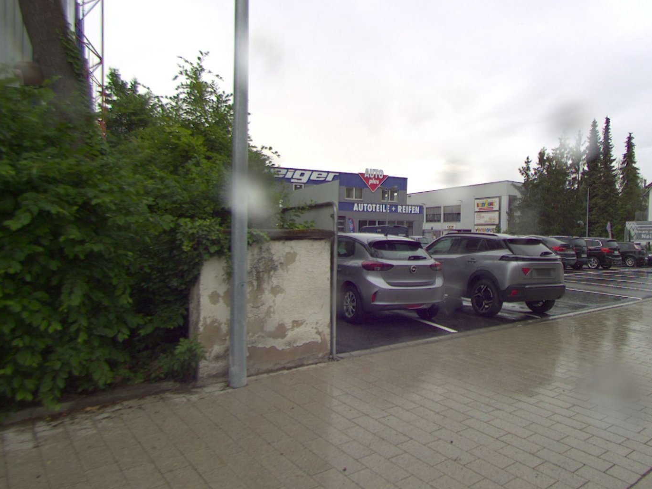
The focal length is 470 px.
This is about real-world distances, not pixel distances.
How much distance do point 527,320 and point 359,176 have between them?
5018cm

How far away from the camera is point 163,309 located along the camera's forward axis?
4.68 meters

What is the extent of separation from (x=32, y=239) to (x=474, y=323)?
634 centimetres

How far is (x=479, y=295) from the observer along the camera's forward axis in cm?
880

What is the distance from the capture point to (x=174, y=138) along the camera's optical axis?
21.8 ft

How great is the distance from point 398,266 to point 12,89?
5225mm

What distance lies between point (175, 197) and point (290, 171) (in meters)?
50.2

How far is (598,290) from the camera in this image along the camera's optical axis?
42.4 ft

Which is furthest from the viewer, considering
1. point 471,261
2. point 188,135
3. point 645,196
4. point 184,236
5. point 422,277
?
point 645,196

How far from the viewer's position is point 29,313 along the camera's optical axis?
11.6 feet

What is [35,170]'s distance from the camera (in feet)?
11.3

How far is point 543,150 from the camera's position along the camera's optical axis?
195ft

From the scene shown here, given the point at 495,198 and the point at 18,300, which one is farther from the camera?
the point at 495,198

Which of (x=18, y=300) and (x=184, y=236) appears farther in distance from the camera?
(x=184, y=236)

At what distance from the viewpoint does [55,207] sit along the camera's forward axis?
3446 mm

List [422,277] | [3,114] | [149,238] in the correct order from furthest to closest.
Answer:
[422,277] > [149,238] > [3,114]

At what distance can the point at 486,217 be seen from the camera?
253 ft

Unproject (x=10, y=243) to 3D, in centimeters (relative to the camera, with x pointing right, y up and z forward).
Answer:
(-216, 1, 348)

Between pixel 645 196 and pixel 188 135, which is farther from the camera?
pixel 645 196

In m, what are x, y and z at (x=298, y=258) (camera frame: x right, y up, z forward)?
(-0.28, -0.15, 5.13)

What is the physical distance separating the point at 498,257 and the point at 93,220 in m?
6.73

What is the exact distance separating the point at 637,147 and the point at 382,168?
28649mm

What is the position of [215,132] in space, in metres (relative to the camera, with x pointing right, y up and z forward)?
(-1.59, 1.59, 7.13)
